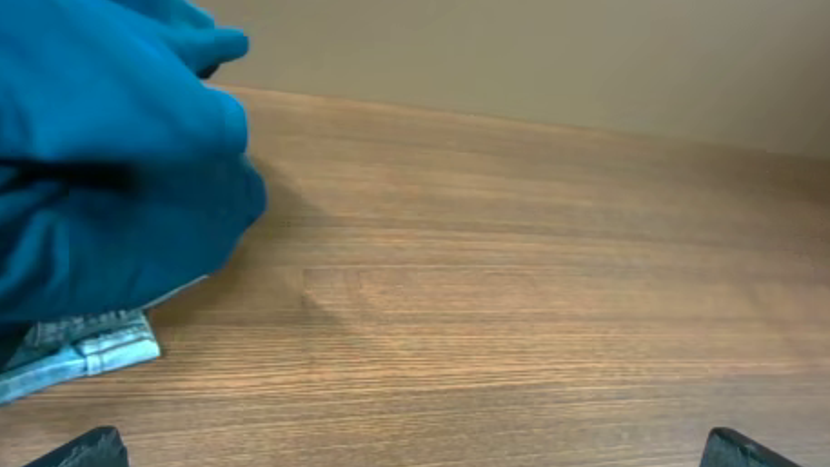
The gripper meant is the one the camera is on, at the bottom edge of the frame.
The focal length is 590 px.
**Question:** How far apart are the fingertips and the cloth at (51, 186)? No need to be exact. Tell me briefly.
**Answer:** 23 cm.

